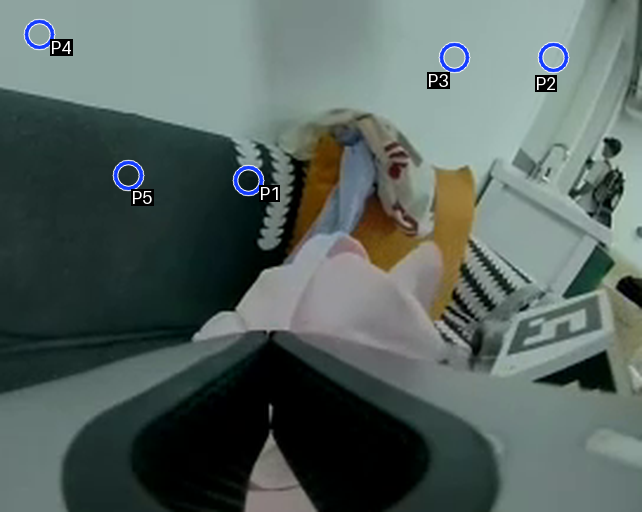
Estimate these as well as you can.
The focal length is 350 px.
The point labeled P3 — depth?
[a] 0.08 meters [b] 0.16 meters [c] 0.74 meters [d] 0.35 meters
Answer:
c
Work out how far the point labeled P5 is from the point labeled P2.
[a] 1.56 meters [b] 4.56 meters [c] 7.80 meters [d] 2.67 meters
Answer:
a
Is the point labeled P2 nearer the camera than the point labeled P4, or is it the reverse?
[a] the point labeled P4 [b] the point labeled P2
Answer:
a
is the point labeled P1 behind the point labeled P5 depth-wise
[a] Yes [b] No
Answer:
a
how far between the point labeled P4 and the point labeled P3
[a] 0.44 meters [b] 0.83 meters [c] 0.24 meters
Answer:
b
